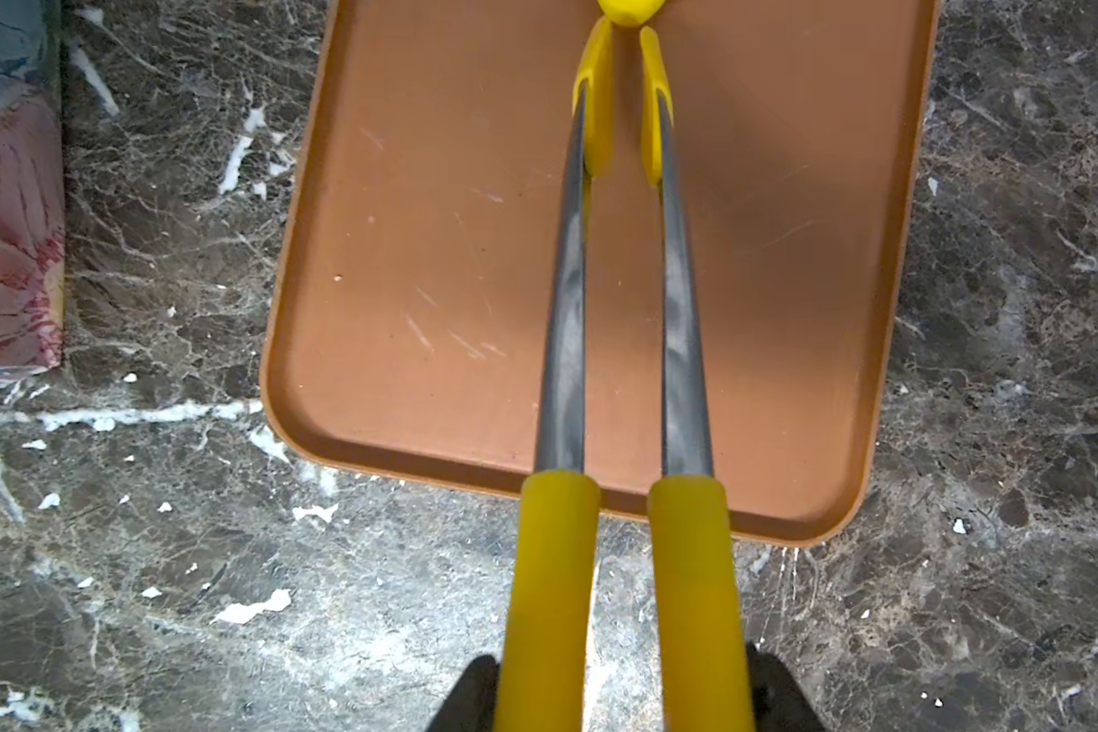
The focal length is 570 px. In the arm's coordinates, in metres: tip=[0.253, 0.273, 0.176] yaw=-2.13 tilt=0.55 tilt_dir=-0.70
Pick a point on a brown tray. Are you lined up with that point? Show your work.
Brown tray: pixel (795, 22)
Spot straight below the gripper: (591, 503)
Offset right in the image ≈ 0.096 m
Offset up in the image ≈ 0.214 m
Image right, in the arm's axes = (cos(yaw), sin(yaw)) = (cos(-2.13), sin(-2.13)) = (-0.531, -0.848)
Image up, in the arm's axes = (-sin(yaw), cos(yaw)) = (0.848, -0.531)
Move = offset right * image right + offset up * image up = 0.096 * (-0.531, -0.848) + 0.214 * (0.848, -0.531) = (0.130, -0.195) m
Goal = tip + move = (0.253, 0.273) + (0.130, -0.195) = (0.383, 0.078) m
Distance to move = sqrt(0.130^2 + (-0.195)^2) = 0.234 m
Lined up (within 0.02 m)? 0.234 >= 0.02, so no
